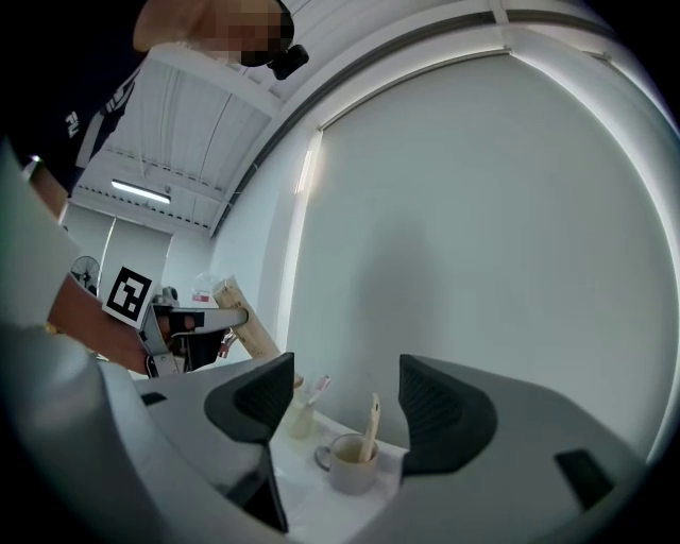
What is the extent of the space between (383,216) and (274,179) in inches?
36.35

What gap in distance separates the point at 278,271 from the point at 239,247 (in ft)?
2.343

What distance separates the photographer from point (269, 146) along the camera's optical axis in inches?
58.41

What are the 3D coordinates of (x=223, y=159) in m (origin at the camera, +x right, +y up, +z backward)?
(-1.625, 1.578, -1.629)

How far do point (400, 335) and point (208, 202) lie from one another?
383.8 cm

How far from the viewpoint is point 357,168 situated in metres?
0.702

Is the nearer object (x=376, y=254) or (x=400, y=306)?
(x=400, y=306)

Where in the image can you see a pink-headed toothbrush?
(319, 387)

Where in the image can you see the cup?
(349, 468)

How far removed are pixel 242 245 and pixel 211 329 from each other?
116.8 centimetres

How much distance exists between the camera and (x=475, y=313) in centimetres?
31.3

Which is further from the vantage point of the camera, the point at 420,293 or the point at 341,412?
the point at 341,412

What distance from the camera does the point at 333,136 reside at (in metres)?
0.967

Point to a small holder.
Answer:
[302,421]

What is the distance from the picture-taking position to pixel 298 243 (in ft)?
2.812

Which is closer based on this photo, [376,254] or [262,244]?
[376,254]

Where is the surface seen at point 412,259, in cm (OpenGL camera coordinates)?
(20.7, 4.3, -44.7)

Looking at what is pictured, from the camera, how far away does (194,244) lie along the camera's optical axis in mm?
3282

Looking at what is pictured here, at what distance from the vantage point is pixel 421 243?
1.444 feet

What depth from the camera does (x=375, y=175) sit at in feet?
2.023
